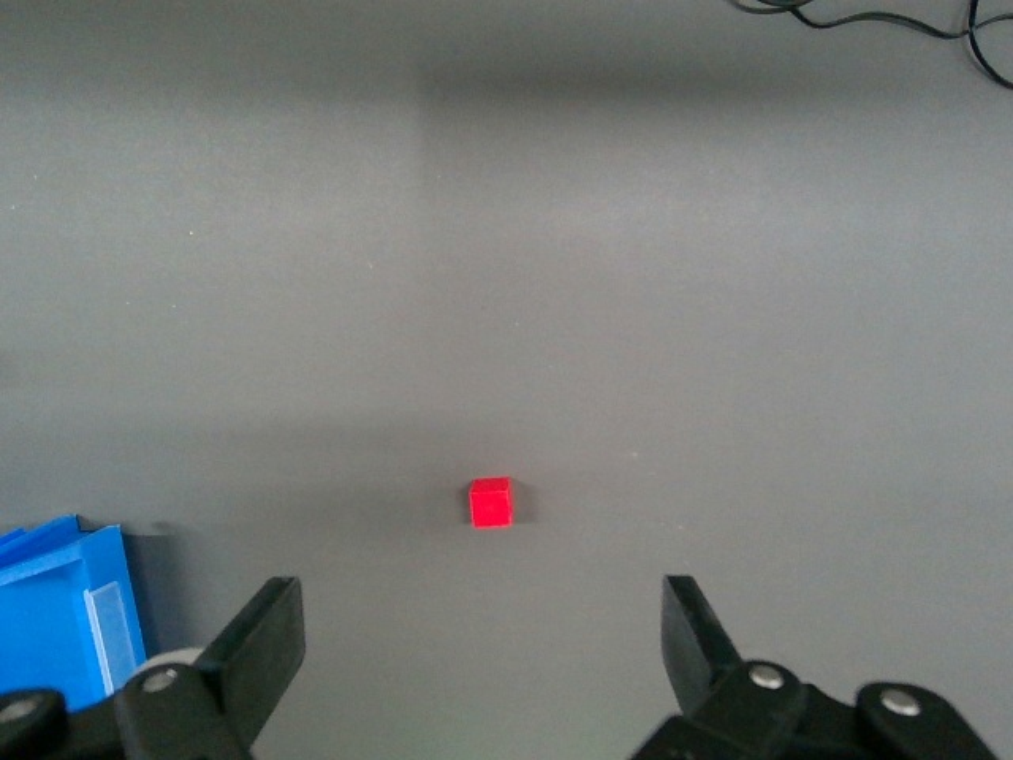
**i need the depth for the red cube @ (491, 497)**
556 millimeters.

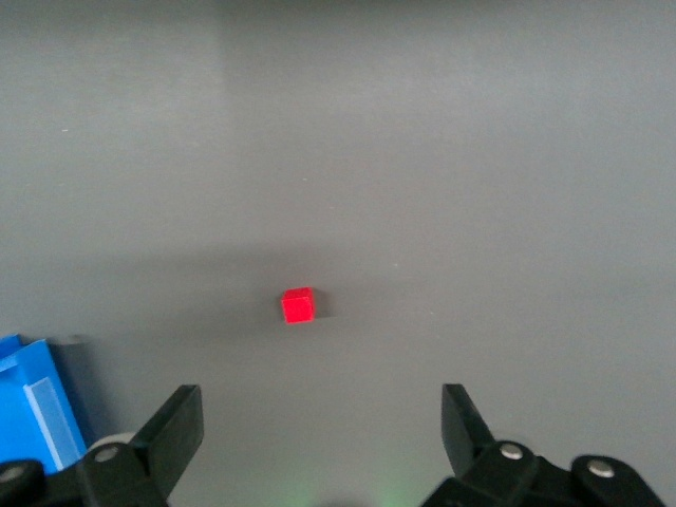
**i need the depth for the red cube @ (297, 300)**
532 millimeters.

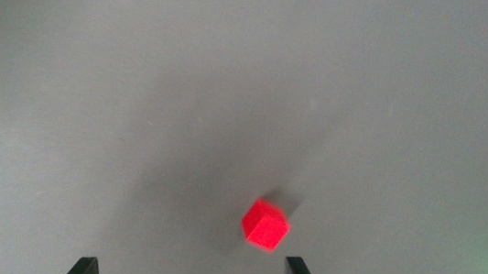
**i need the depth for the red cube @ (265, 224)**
365 millimeters.

